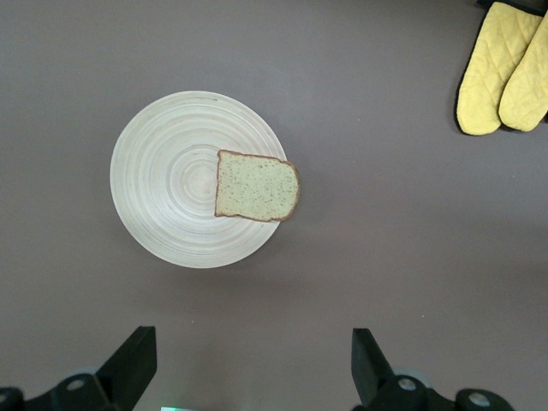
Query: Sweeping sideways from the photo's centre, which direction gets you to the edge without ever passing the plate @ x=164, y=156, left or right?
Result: right
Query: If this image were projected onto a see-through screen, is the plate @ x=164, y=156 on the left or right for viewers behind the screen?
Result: right
